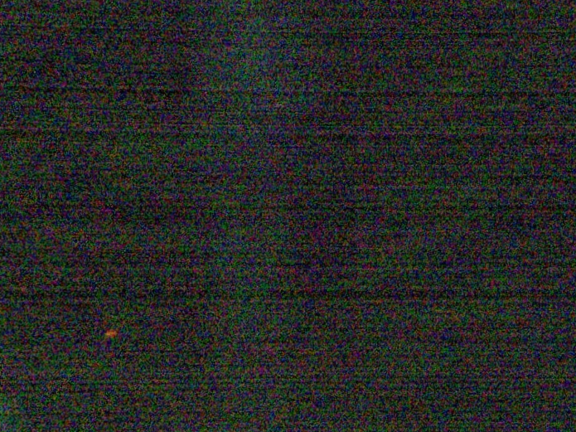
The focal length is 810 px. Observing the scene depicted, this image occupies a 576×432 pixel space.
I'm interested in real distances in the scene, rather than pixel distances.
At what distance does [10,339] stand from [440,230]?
9621mm

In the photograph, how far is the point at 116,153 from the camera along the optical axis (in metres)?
10.3

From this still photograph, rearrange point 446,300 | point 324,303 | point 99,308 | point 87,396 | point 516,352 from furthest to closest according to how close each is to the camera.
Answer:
point 99,308
point 87,396
point 324,303
point 446,300
point 516,352

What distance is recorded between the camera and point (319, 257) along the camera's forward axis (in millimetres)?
8365

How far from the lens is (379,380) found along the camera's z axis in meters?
7.49

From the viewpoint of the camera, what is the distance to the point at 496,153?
7385mm

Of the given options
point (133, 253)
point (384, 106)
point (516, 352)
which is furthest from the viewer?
point (133, 253)

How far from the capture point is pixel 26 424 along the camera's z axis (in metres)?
9.26

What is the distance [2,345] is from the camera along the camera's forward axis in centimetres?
1432

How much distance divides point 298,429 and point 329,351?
32.5 inches

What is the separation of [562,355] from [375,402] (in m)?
1.81

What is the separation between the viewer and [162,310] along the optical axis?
10.1 m

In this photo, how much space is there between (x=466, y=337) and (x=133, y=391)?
14.9 feet

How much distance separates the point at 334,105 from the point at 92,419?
13.4 ft

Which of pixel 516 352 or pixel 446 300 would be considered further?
pixel 446 300

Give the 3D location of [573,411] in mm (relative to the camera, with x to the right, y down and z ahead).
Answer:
(2172, 1427, 5892)

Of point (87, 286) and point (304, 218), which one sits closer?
point (304, 218)

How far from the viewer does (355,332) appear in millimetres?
7845

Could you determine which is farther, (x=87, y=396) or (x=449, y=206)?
(x=87, y=396)

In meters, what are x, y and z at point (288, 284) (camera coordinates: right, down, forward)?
(0.01, 0.63, 7.81)

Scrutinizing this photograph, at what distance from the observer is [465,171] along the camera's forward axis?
7039 millimetres

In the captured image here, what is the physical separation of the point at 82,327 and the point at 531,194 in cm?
833

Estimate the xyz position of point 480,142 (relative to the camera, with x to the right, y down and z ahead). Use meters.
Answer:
(1.59, -0.59, 6.66)
